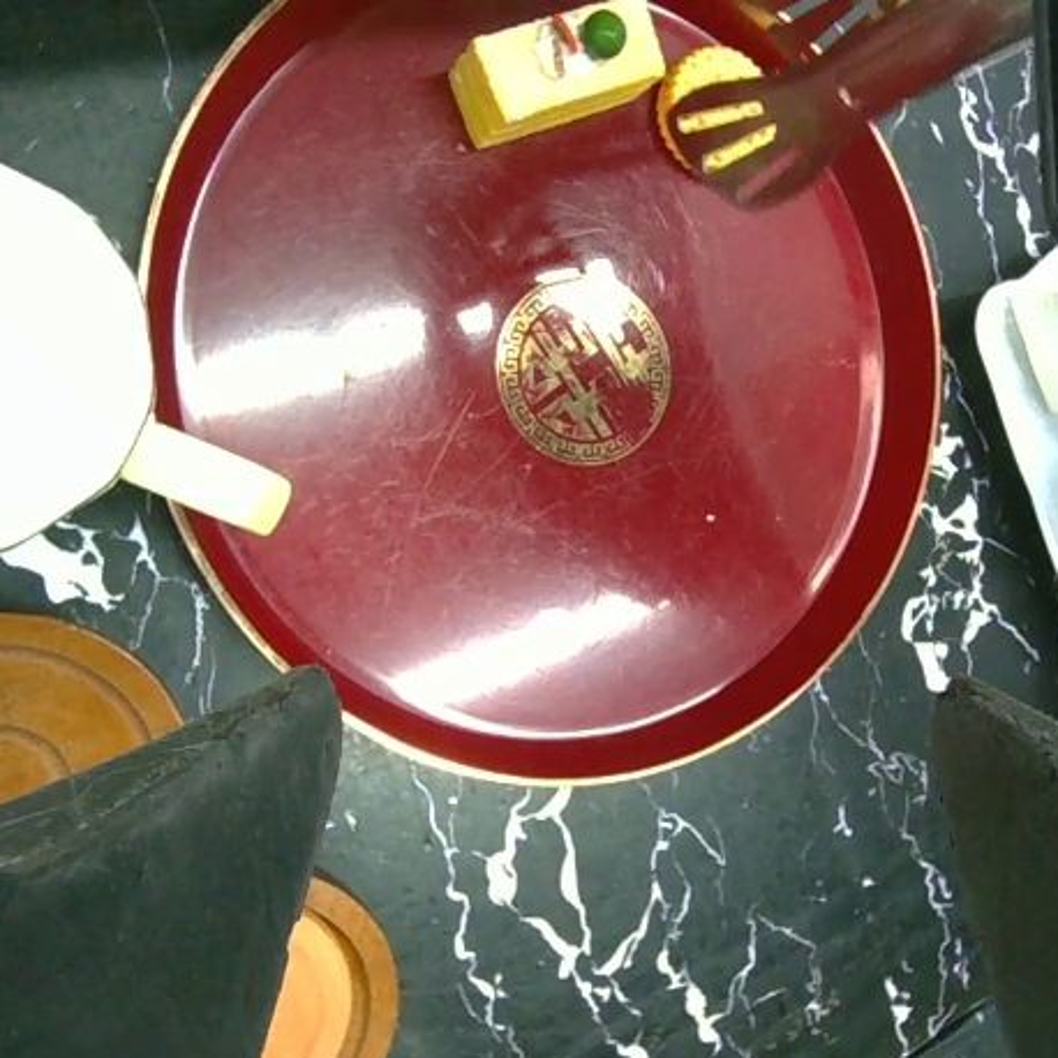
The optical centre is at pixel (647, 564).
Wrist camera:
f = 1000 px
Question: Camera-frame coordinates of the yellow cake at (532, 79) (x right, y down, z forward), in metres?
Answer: -0.037, -0.156, 0.319

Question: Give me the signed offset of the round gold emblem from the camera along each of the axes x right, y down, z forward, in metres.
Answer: -0.025, -0.080, 0.371

